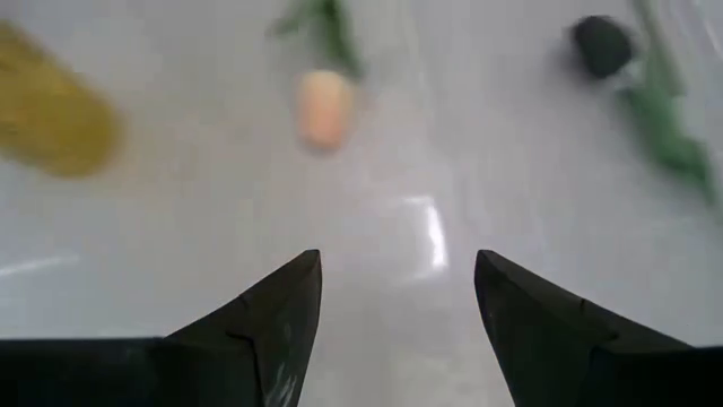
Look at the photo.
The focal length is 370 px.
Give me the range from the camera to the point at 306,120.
0.225 m.
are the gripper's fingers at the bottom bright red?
no, the gripper's fingers are black.
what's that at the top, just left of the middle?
looks like a peach-coloured flower with green leaves
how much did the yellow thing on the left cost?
can't tell its price from a photo.
